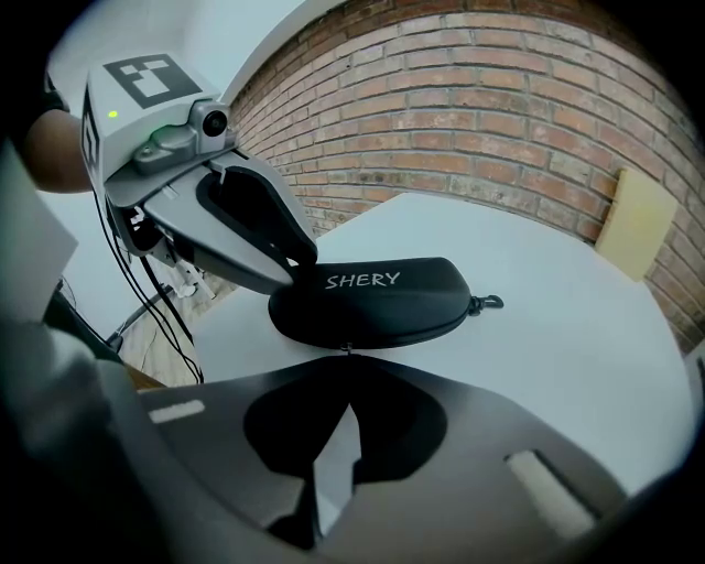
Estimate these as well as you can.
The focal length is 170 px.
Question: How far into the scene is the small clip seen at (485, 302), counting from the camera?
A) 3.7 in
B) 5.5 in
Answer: B)

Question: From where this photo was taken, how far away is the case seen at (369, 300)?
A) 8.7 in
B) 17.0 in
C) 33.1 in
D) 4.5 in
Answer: D)

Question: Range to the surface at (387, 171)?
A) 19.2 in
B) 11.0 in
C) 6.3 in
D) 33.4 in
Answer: A)

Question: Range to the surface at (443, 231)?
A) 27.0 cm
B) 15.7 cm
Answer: A)

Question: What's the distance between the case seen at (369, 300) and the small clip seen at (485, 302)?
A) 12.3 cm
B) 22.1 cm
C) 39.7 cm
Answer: A)

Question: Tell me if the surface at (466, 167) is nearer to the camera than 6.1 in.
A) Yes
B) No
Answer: B)

